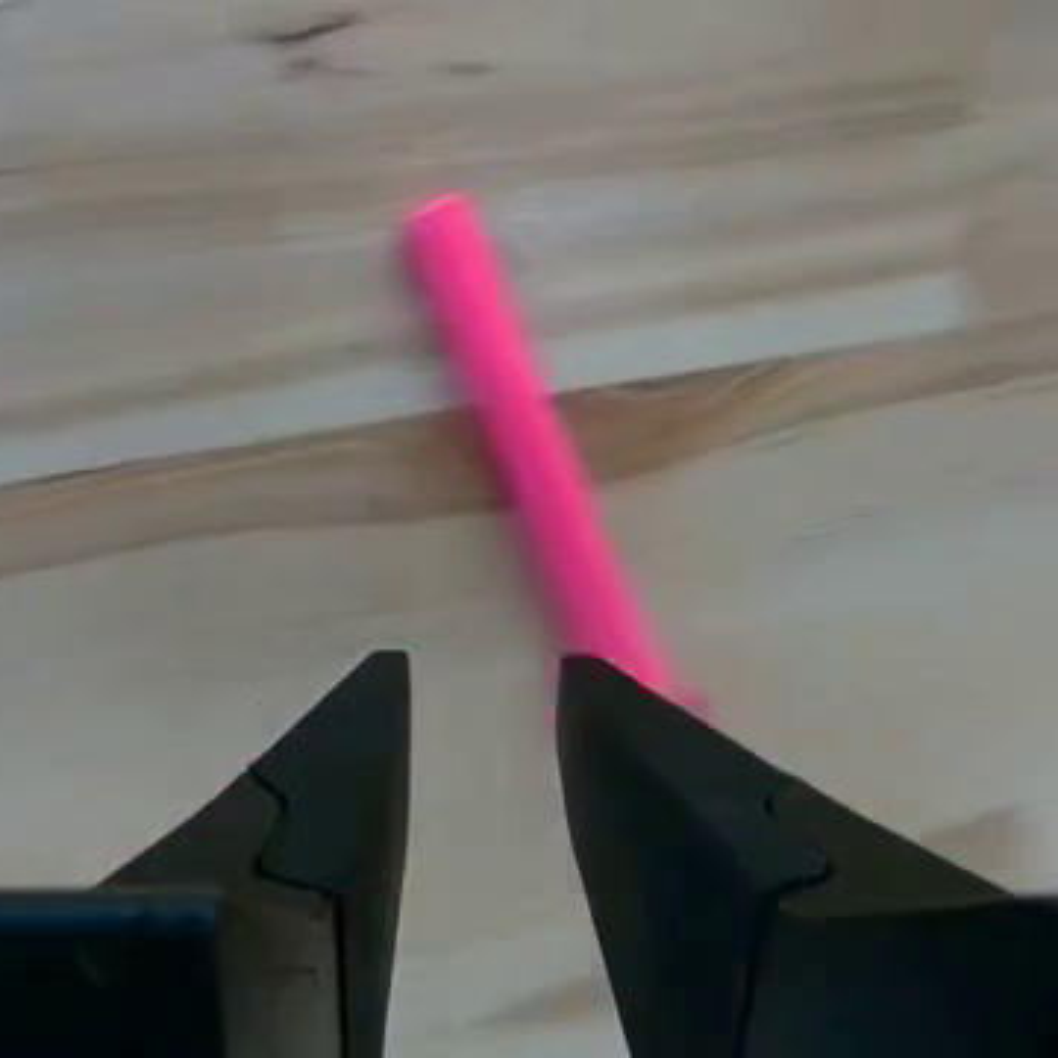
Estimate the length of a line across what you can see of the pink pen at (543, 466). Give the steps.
Actual size ≈ 1.2 cm
Edges: (503, 484), (575, 452)
Apparent size = √((575 − 503)² + (484 − 452)²) = 79 px
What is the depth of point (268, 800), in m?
0.069
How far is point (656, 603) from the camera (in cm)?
15.3
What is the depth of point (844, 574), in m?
0.161
